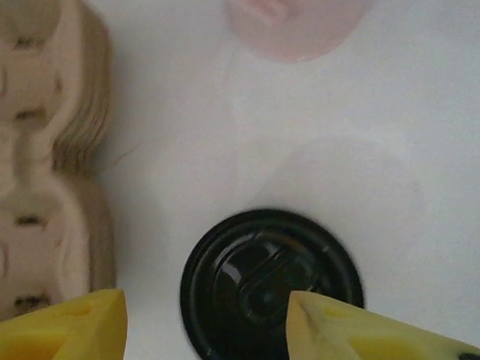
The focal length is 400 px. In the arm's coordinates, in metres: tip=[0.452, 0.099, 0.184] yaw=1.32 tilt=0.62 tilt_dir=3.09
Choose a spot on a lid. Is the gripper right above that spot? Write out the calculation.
Lid: at (261, 255)
Where the gripper would land: (237, 262)
Error right in the image ≈ 0.011 m
Error up in the image ≈ 0.004 m
Image right, in the arm's axes = (cos(yaw), sin(yaw)) = (cos(1.32), sin(1.32)) = (0.248, 0.969)
Image up, in the arm's axes = (-sin(yaw), cos(yaw)) = (-0.969, 0.248)
Move = error right * image right + error up * image up = 0.011 * (0.248, 0.969) + 0.004 * (-0.969, 0.248) = (-0.001, 0.012) m
New position = tip + move = (0.452, 0.099) + (-0.001, 0.012) = (0.451, 0.111) m
Distance to move = sqrt((-0.001)^2 + 0.012^2) = 0.012 m
Lined up (within 0.02 m)? 0.012 < 0.02, so yes
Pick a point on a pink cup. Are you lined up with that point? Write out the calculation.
Pink cup: at (296, 1)
Where the gripper would land: (237, 262)
Error right in the image ≈ 0.030 m
Error up in the image ≈ 0.124 m
Image right, in the arm's axes = (cos(yaw), sin(yaw)) = (cos(1.32), sin(1.32)) = (0.248, 0.969)
Image up, in the arm's axes = (-sin(yaw), cos(yaw)) = (-0.969, 0.248)
Move = error right * image right + error up * image up = 0.030 * (0.248, 0.969) + 0.124 * (-0.969, 0.248) = (-0.113, 0.060) m
New position = tip + move = (0.452, 0.099) + (-0.113, 0.060) = (0.339, 0.159) m
Distance to move = sqrt((-0.113)^2 + 0.060^2) = 0.128 m
Lined up (within 0.02 m)? 0.128 >= 0.02, so no
